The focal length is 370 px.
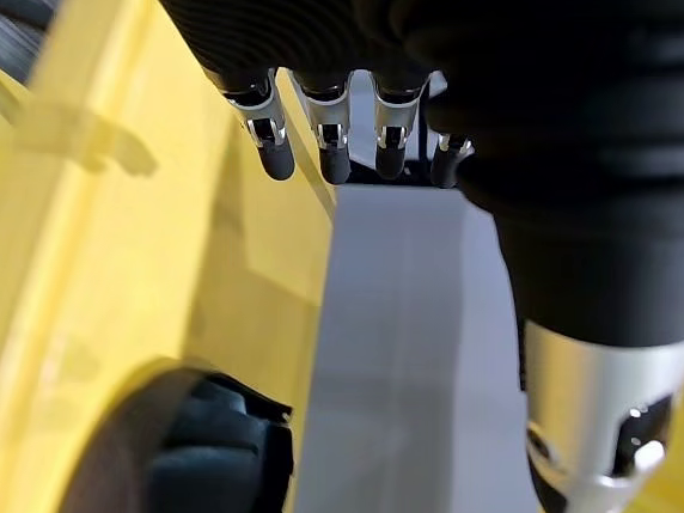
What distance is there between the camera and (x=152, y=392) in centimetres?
20.2

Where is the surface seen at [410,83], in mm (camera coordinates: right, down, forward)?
(23, -58, 126)

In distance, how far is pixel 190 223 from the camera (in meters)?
0.246

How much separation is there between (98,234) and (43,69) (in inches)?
3.36

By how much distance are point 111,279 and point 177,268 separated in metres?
0.050

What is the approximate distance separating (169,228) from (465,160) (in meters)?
0.203

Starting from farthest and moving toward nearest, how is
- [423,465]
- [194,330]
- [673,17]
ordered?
[423,465] → [194,330] → [673,17]

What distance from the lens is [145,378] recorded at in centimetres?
20.8

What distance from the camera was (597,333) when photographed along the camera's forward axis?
5.6cm

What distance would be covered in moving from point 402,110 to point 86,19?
0.551ft

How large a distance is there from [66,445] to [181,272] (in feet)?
0.347

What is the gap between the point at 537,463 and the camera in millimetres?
74

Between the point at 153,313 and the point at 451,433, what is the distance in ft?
1.746

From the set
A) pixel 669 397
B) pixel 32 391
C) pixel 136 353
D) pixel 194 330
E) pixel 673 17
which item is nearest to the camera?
pixel 673 17

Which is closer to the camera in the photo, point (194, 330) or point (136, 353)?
point (136, 353)

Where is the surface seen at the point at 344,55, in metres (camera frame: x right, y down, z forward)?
(0.001, -0.046, 0.087)

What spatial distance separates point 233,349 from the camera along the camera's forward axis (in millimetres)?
304

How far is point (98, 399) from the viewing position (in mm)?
178

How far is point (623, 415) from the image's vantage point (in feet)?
0.200

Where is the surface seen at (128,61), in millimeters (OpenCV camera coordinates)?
(-107, -98, 194)

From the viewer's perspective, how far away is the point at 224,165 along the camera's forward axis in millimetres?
285

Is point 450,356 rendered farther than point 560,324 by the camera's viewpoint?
Yes

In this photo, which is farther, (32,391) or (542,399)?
(32,391)
